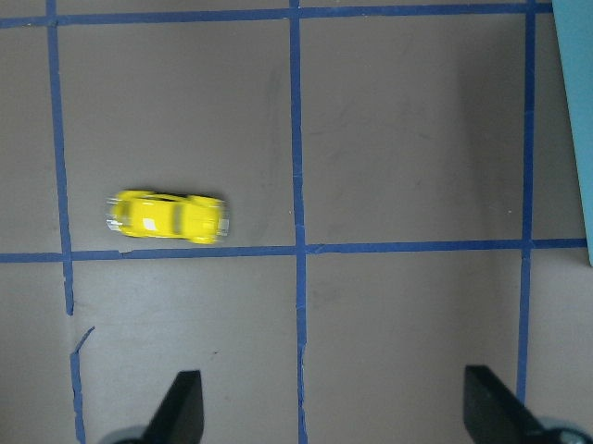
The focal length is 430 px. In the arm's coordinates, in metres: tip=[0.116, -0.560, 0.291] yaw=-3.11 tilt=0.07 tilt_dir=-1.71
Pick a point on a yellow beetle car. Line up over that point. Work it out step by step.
Yellow beetle car: at (196, 219)
Where the gripper would land: (309, 268)
Offset right in the picture ~ -0.113 m
Offset up in the picture ~ 0.055 m
Picture right, in the arm's axes = (cos(yaw), sin(yaw)) = (cos(-3.11), sin(-3.11)) = (-1.000, -0.032)
Picture up, in the arm's axes = (-sin(yaw), cos(yaw)) = (0.032, -1.000)
Move = offset right * picture right + offset up * picture up = -0.113 * (-1.000, -0.032) + 0.055 * (0.032, -1.000) = (0.115, -0.051) m
New position = tip + move = (0.116, -0.560) + (0.115, -0.051) = (0.231, -0.611) m
Length of the move = sqrt(0.115**2 + (-0.051)**2) = 0.126 m
Lined up before moving (within 0.02 m)? 0.126 >= 0.02, so no
